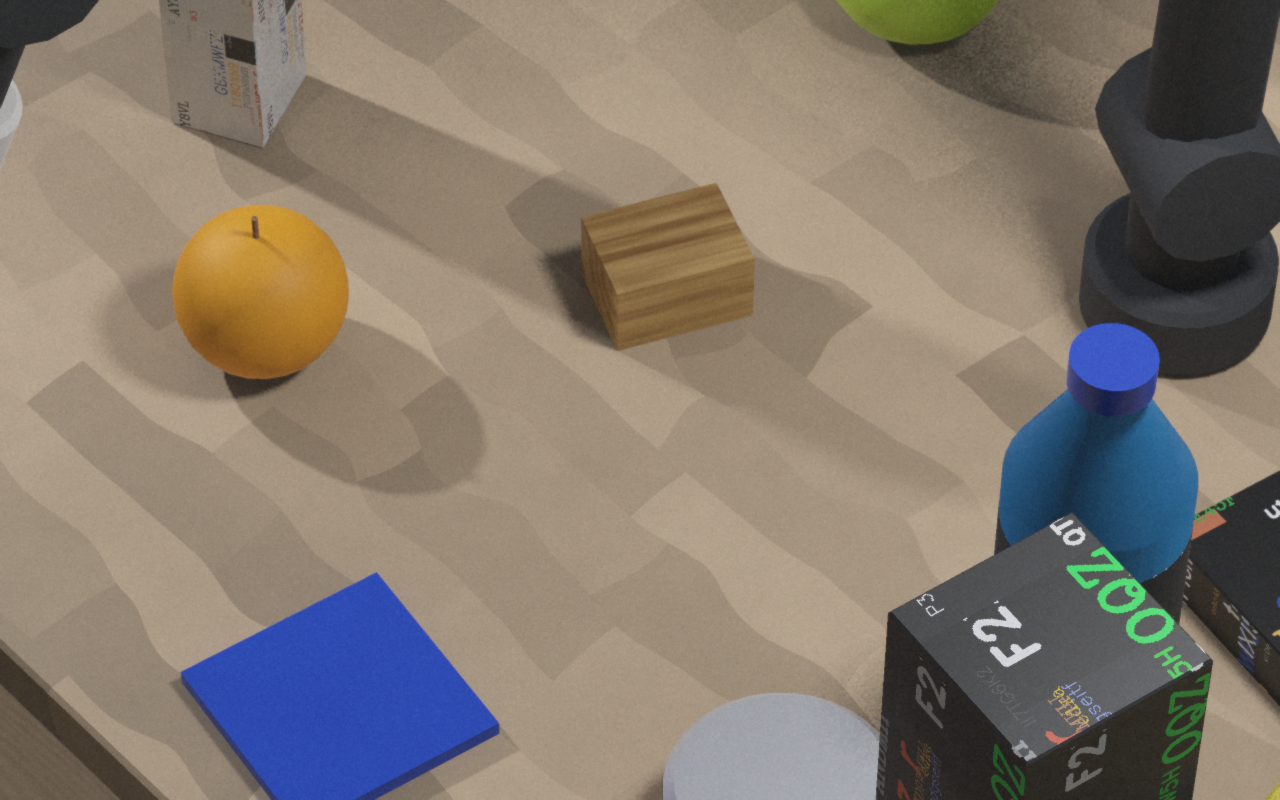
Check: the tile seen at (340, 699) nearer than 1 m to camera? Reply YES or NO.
NO
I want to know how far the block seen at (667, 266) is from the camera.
~1.84 m
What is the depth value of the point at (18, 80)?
~1.96 m
